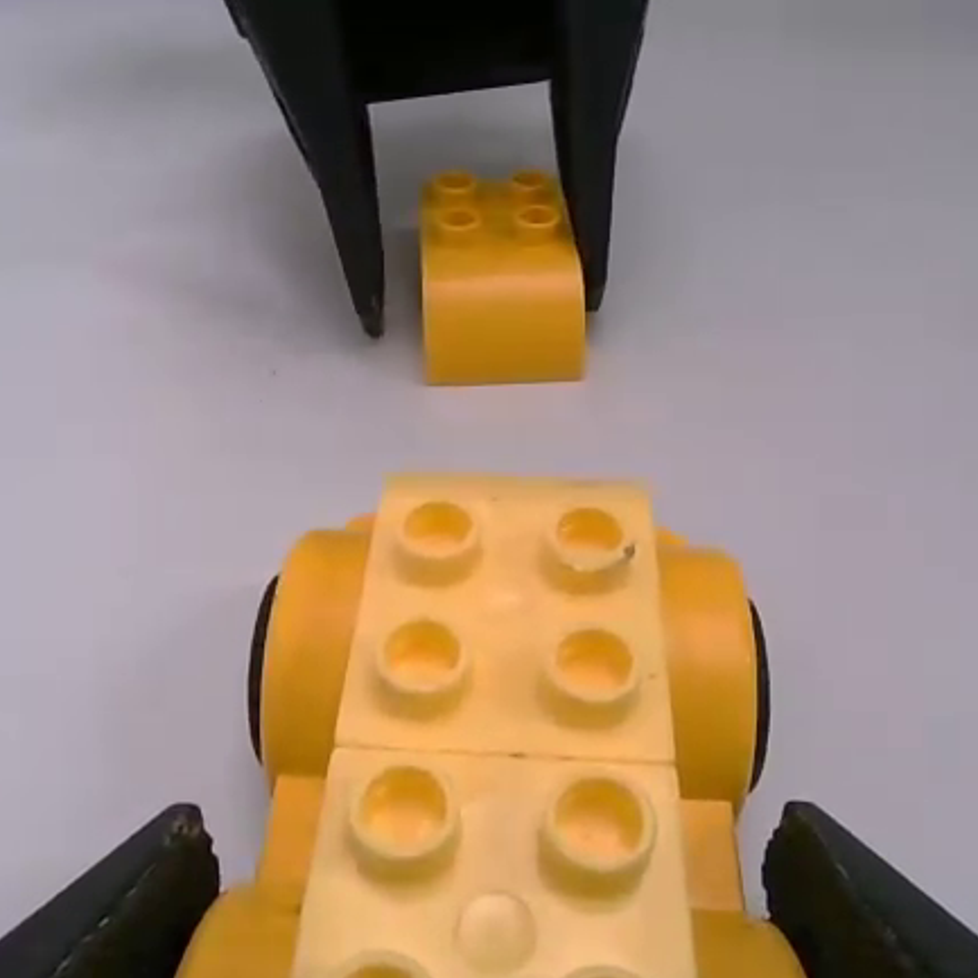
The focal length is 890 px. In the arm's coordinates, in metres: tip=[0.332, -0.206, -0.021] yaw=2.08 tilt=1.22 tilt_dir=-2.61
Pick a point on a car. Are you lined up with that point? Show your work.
Car: at (504, 633)
Where the gripper would land if lowered vertically: (477, 858)
Error right in the image ≈ 0.004 m
Error up in the image ≈ 0.014 m
Image right, in the arm's axes = (cos(yaw), sin(yaw)) = (cos(2.08), sin(2.08)) = (-0.487, 0.873)
Image up, in the arm's axes = (-sin(yaw), cos(yaw)) = (-0.873, -0.487)
Move = error right · image right + error up · image up = 0.004 · (-0.487, 0.873) + 0.014 · (-0.873, -0.487) = (-0.014, -0.003) m
New position = tip + move = (0.332, -0.206) + (-0.014, -0.003) = (0.318, -0.209) m
Length of the move = √((-0.014)² + (-0.003)²) = 0.014 m
Lined up (within 0.02 m)? 0.014 < 0.02, so yes
